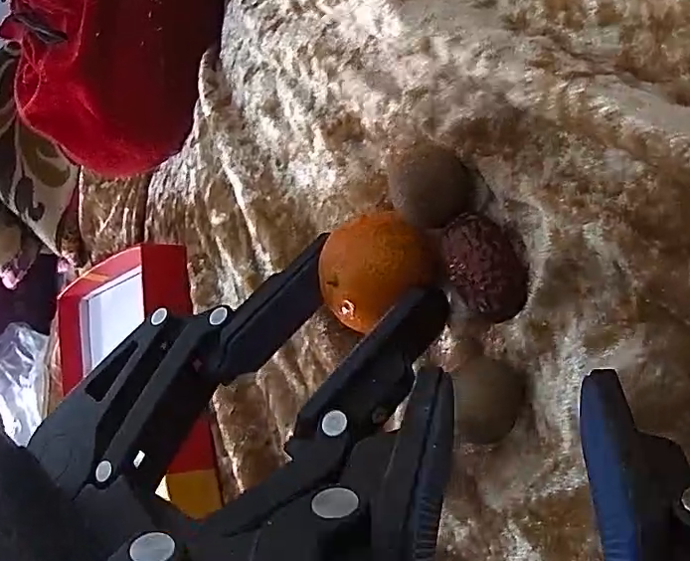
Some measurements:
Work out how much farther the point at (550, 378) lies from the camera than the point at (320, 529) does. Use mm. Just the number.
65

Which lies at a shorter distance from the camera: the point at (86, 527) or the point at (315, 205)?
point at (86, 527)

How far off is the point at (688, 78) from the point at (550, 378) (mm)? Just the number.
79

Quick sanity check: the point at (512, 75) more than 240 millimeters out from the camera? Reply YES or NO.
NO

